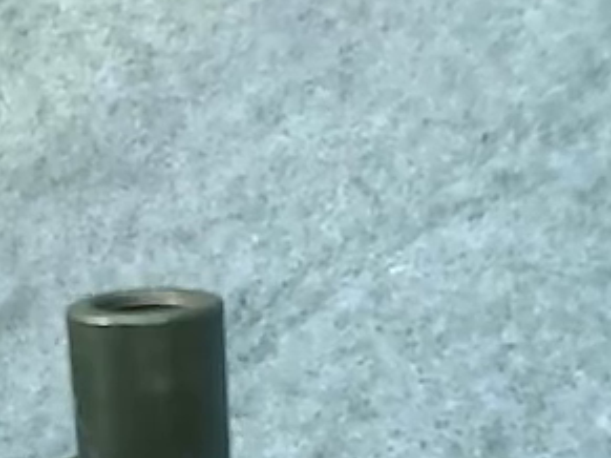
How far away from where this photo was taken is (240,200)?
7.45 inches

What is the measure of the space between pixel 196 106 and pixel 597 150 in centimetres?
7.9

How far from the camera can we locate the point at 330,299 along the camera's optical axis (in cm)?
17.7

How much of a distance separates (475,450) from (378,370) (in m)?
0.02

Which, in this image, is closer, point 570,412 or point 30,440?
point 570,412

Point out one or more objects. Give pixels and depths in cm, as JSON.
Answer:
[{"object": "held sleeve", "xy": [145, 379], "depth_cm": 9.9}]

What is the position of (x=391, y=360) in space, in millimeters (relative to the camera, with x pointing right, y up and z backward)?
(15, -24, -170)

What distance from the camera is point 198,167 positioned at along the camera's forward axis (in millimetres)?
194

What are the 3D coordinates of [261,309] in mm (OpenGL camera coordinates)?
(-8, -15, -179)

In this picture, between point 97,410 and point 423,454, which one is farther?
point 423,454

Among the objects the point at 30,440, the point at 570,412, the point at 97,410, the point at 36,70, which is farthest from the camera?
the point at 36,70

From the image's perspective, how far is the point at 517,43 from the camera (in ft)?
0.62

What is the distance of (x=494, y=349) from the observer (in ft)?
0.55

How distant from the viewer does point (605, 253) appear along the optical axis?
16.9cm

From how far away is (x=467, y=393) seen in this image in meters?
0.17

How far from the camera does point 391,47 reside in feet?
0.64

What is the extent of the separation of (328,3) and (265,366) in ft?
0.25

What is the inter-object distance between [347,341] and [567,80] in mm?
63
